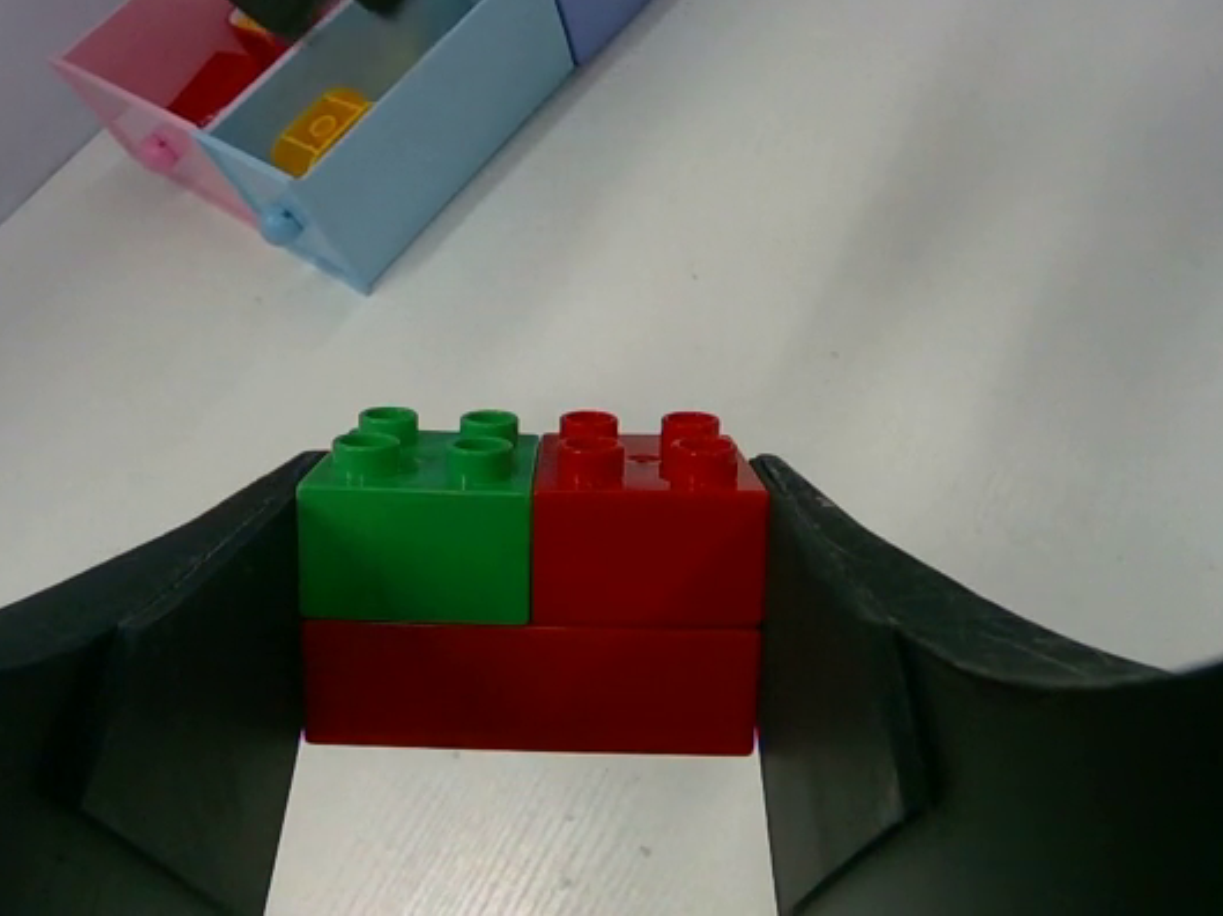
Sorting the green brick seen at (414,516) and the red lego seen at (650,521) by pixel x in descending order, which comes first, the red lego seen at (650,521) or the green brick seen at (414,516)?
the red lego

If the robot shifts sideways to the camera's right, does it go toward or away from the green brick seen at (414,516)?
away from

